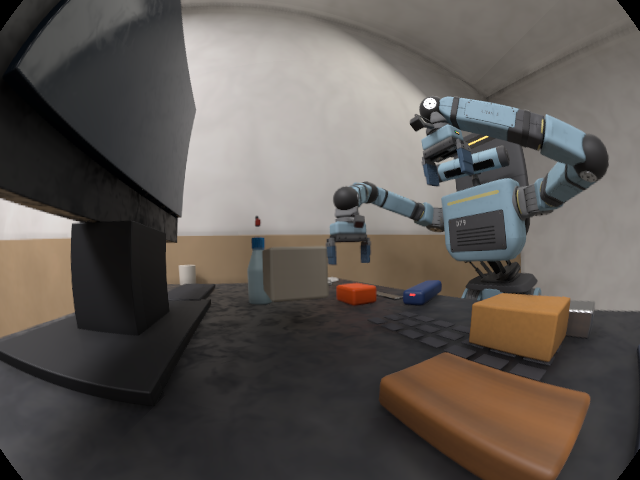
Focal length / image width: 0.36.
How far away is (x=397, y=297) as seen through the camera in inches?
21.29

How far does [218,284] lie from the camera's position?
3.157 ft

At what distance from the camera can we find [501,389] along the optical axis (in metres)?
0.089

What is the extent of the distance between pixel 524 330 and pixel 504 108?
43.6 cm

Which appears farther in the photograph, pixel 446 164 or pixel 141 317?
pixel 446 164

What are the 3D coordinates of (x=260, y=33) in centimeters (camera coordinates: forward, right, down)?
(120.2, -45.0, -156.1)

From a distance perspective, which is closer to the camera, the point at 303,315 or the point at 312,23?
the point at 303,315

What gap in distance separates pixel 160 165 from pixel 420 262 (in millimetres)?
1494

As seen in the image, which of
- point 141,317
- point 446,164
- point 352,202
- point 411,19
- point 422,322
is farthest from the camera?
point 411,19

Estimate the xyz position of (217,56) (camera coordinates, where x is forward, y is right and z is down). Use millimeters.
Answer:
(1090, -688, -1232)

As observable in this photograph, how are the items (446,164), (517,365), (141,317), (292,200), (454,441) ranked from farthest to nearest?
(292,200), (446,164), (141,317), (517,365), (454,441)

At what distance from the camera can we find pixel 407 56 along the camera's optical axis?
1707mm

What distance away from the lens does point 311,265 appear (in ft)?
1.246

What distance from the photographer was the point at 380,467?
0.078 m

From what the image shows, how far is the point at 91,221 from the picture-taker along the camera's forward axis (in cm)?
20.5

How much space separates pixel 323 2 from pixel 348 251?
210.4 centimetres

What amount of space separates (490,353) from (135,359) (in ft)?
1.233

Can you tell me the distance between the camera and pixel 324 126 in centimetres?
130.2

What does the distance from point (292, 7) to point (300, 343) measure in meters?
2.380

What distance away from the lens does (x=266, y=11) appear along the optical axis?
123.1cm

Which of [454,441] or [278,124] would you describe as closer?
[454,441]

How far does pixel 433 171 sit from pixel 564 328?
44.2 cm

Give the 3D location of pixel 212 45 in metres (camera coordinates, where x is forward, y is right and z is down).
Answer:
(1.077, -0.753, -1.363)
